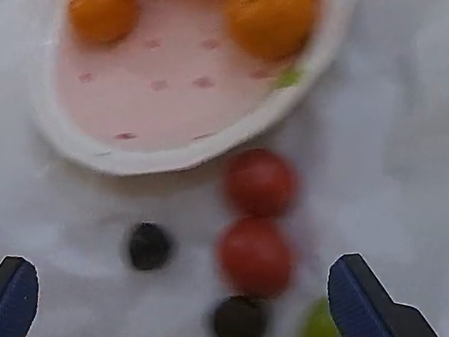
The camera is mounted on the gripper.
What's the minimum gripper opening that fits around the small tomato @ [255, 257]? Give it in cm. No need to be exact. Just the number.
3
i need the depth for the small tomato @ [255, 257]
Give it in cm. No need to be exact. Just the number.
18
